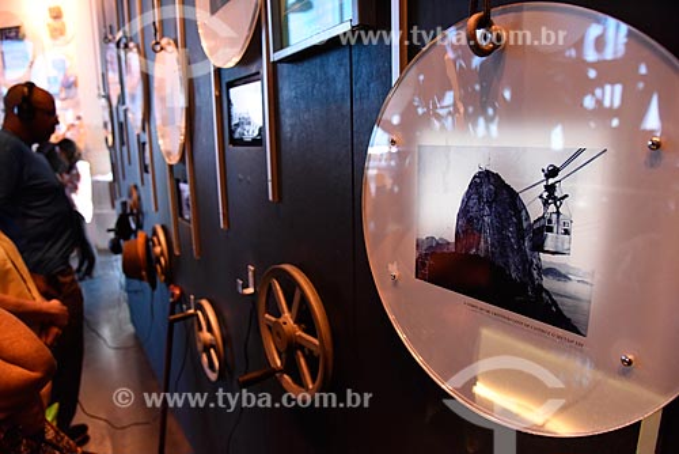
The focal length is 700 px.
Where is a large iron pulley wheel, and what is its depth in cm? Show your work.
Location: (295, 330)
Endpoints: (277, 265), (311, 394)
Size in the image = √((311 - 277)² + (394 - 265)²) = 133 px
Physical size ≈ 29.9 cm
Distance = focal length × physical size / size in the image = 700 × 29.9 / 133 = 157.4 cm
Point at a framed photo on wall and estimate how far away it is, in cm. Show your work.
Location: (245, 112)
Endpoints: (245, 146), (247, 76)
Size in the image = √((247 - 245)² + (146 - 76)²) = 70 px
Physical size ≈ 17.3 cm
Distance = focal length × physical size / size in the image = 700 × 17.3 / 70 = 173.0 cm
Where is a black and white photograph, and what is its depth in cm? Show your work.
Location: (512, 227)
Endpoints: (417, 171), (592, 275)
Size in the image = √((592 - 417)² + (275 - 171)²) = 204 px
Physical size ≈ 29.8 cm
Distance = focal length × physical size / size in the image = 700 × 29.8 / 204 = 102.3 cm
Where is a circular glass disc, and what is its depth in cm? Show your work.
Location: (170, 101)
Endpoints: (167, 38), (171, 163)
Size in the image = √((171 - 167)² + (163 - 38)²) = 125 px
Physical size ≈ 41.5 cm
Distance = focal length × physical size / size in the image = 700 × 41.5 / 125 = 232.4 cm
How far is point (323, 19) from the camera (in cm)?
129.1
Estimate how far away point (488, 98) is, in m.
1.02
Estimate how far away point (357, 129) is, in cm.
130.8
